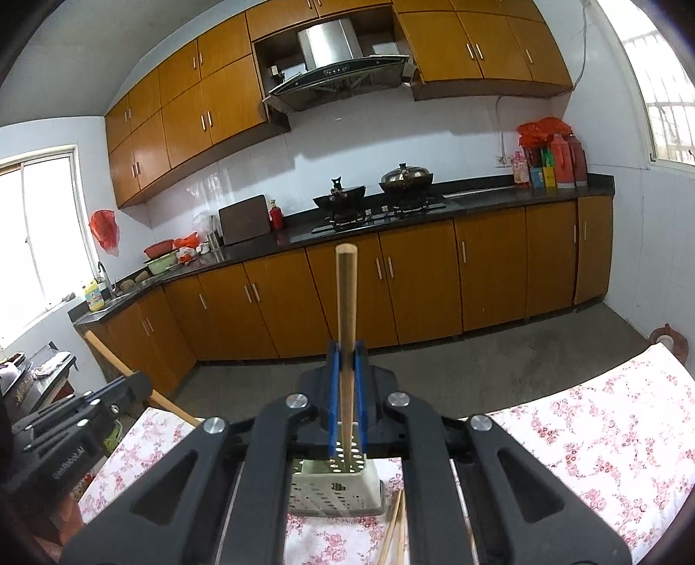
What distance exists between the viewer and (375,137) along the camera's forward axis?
1.55 m

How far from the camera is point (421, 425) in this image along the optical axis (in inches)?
2.63

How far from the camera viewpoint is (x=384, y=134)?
5.037ft

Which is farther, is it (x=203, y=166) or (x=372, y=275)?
(x=203, y=166)

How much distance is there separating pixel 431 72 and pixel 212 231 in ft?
6.08

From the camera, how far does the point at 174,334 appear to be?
1.57 metres

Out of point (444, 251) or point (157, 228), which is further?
point (157, 228)

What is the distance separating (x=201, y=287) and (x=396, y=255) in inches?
46.04

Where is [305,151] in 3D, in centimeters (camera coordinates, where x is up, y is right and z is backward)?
(89.6, -27.9, -164.1)

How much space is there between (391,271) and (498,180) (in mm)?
1054

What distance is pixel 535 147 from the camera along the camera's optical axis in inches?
50.14

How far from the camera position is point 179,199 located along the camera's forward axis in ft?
6.19

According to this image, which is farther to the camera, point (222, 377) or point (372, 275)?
point (222, 377)

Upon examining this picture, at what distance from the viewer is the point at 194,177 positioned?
180.4 centimetres

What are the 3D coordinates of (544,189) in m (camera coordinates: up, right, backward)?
(0.580, 1.215, -1.232)

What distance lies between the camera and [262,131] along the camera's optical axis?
1.42 meters

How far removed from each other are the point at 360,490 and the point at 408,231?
1.15 metres

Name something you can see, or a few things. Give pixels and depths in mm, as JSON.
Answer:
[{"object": "perforated holder", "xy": [336, 486], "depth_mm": 191}]
